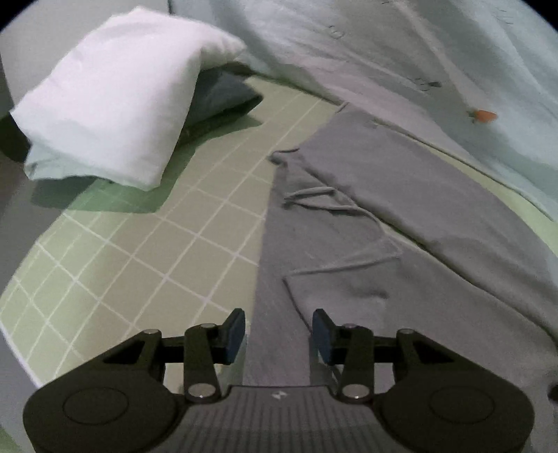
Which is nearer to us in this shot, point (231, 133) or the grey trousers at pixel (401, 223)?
grey trousers at pixel (401, 223)
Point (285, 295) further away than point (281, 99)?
No.
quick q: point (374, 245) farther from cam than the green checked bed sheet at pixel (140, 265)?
Yes.
